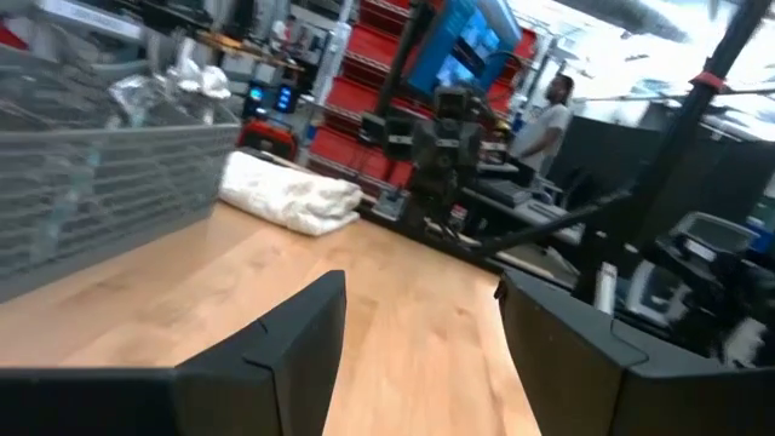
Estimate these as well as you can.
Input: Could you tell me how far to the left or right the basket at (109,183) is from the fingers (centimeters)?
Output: left by 24.5 cm
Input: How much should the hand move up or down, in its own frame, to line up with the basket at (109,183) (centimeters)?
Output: down by 2.5 cm
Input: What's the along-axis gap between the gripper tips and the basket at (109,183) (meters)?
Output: 0.217 m
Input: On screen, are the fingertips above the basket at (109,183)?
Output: no
